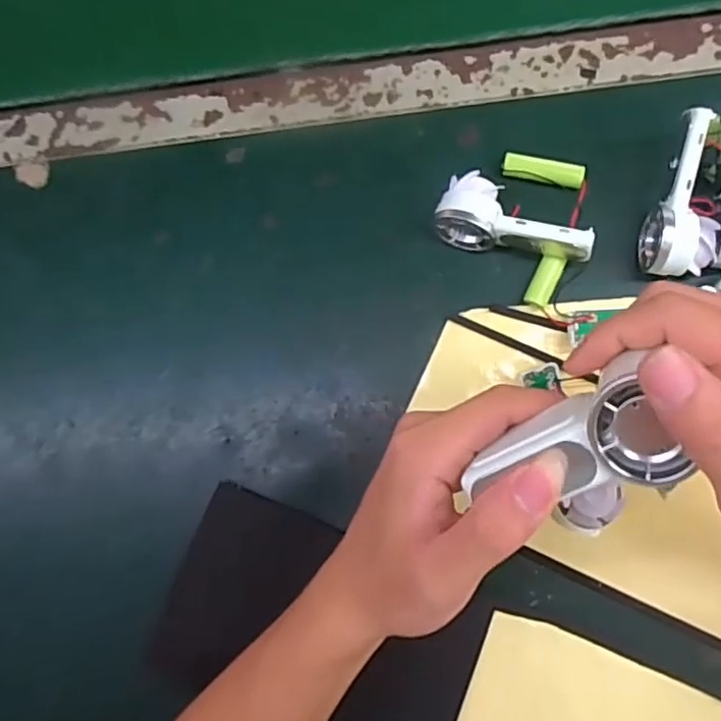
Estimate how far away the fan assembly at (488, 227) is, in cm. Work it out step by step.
Edge pixels: (446, 188), (588, 260)
Actual size ~ 9.5 cm
Apparent size = sqrt((588 - 446)**2 + (260 - 188)**2) = 159 px
Focal length ~ 630 px
Distance = focal length * actual size / apparent size = 630 * 9.5 / 159 = 37.6 cm
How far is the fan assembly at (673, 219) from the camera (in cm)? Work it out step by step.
Edge pixels: (694, 107), (672, 278)
Actual size ~ 9.9 cm
Apparent size = sqrt((694 - 672)**2 + (278 - 107)**2) = 172 px
Distance = focal length * actual size / apparent size = 630 * 9.9 / 172 = 36.3 cm
